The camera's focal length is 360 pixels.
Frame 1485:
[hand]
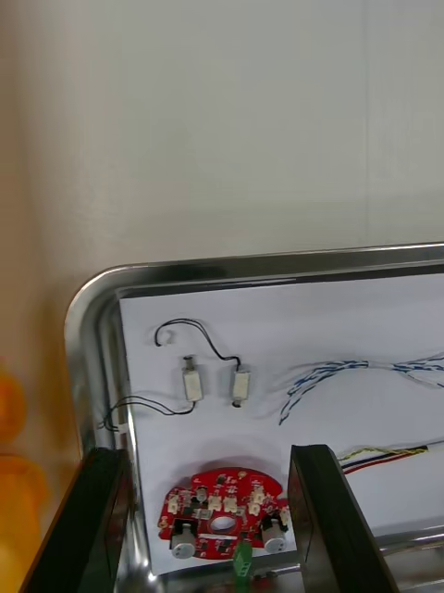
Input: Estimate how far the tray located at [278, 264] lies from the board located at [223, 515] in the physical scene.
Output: A string stretched from the board located at [223, 515] to the tray located at [278, 264] would measure 17.9 cm.
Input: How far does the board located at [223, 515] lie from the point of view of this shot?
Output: In camera coordinates, the board located at [223, 515] has a depth of 25.1 cm.
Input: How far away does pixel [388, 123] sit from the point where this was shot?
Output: The z-distance from the camera to pixel [388, 123] is 22.9 cm.
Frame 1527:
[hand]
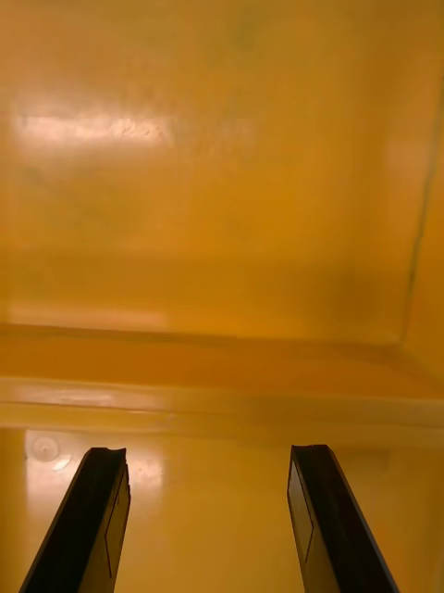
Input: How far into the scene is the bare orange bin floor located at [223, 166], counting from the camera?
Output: The bare orange bin floor located at [223, 166] sits 22.4 cm from the camera.
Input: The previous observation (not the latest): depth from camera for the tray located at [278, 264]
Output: The tray located at [278, 264] has a depth from the camera of 20.5 cm.
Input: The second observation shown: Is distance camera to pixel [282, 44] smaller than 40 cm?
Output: yep
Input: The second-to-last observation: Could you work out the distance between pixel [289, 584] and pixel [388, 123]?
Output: Pixel [388, 123] lies at a distance from pixel [289, 584] of about 32.7 cm.
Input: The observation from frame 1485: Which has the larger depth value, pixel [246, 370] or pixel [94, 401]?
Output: Of pixel [246, 370] and pixel [94, 401], the more distant from the viewpoint is pixel [246, 370].
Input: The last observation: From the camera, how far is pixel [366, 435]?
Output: The picture puts pixel [366, 435] at a depth of 18.9 cm.
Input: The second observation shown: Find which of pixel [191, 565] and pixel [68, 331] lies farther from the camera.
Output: Of pixel [191, 565] and pixel [68, 331], the more distant from the viewpoint is pixel [191, 565].
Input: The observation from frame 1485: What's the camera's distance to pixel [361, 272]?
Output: The camera's distance to pixel [361, 272] comes out to 23.9 cm.
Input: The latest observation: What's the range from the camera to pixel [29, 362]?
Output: From the look of it, pixel [29, 362] is 20.3 cm from the camera.
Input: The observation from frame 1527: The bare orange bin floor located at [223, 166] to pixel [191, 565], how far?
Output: The direct distance between the bare orange bin floor located at [223, 166] and pixel [191, 565] works out to 30.4 cm.
